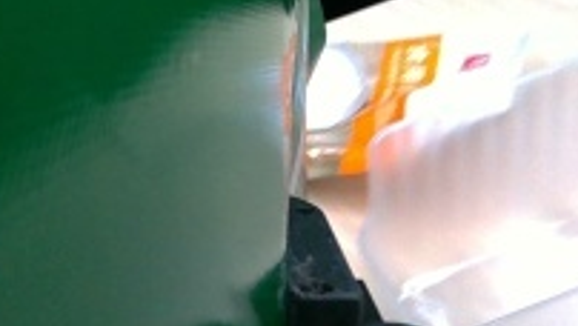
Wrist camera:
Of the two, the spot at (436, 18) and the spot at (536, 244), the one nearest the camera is the spot at (536, 244).
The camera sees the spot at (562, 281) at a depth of 12.3 in.
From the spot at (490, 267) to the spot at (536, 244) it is 1.1 in.
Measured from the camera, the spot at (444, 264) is 13.0 in away.
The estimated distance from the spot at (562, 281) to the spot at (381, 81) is 6.7 in.
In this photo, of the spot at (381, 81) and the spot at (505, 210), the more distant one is the spot at (381, 81).
